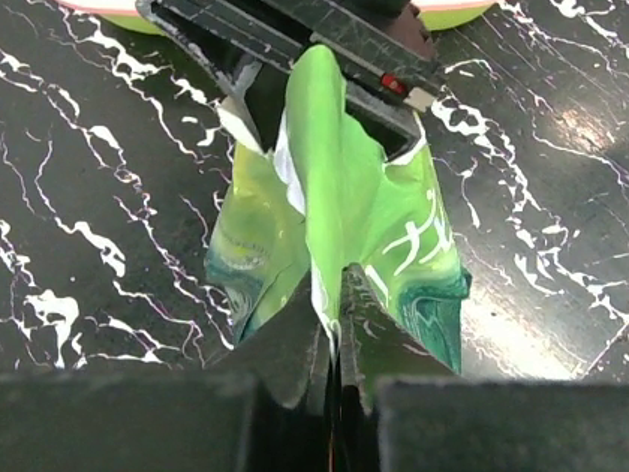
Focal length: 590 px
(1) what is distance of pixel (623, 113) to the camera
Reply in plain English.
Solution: From where the picture was taken, pixel (623, 113) is about 411 millimeters away.
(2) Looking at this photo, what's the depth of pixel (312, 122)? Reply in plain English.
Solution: The range from the camera to pixel (312, 122) is 133 millimeters.
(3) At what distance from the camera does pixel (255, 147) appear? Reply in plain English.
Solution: As far as I can tell, pixel (255, 147) is 208 millimeters from the camera.
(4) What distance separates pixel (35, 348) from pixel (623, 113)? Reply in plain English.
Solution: The distance of pixel (35, 348) from pixel (623, 113) is about 451 millimeters.
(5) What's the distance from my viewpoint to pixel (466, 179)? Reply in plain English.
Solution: Pixel (466, 179) is at a depth of 412 millimeters.
